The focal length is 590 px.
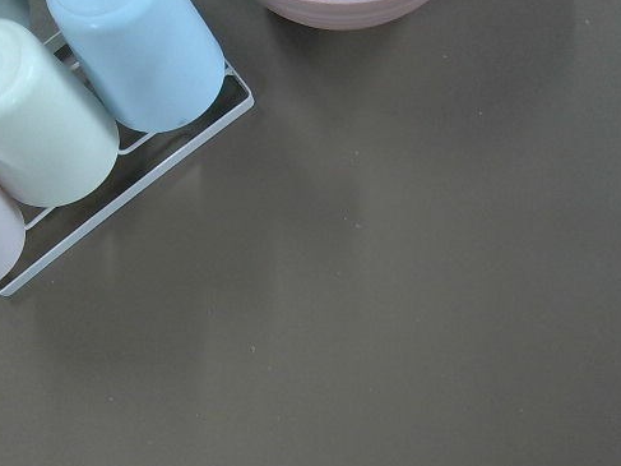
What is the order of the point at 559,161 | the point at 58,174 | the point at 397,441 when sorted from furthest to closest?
the point at 559,161, the point at 397,441, the point at 58,174

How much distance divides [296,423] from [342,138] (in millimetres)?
199

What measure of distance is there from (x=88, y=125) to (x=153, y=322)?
0.490ft

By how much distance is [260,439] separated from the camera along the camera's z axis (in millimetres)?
391

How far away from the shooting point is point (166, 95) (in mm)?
320

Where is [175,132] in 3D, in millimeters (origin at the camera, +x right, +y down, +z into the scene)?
(-97, -72, 429)

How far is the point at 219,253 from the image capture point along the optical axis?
1.362 ft

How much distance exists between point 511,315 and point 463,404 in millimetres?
67

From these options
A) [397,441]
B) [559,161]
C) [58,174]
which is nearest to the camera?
[58,174]

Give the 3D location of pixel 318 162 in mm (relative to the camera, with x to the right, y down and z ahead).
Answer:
(5, -50, 423)

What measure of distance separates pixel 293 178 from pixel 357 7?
125mm

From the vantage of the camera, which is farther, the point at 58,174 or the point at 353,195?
the point at 353,195

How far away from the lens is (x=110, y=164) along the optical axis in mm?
344

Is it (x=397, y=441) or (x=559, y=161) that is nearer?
(x=397, y=441)

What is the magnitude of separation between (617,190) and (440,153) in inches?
4.83

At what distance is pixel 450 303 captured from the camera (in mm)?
401

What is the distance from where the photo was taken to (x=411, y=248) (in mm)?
409

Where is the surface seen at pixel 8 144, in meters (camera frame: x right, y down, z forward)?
(-0.147, -0.043, 0.289)

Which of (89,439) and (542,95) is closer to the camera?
(89,439)

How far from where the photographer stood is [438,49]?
433 mm

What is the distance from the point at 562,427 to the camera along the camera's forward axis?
0.383 m

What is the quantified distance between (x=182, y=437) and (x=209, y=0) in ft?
1.034

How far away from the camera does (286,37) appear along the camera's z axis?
44.0cm
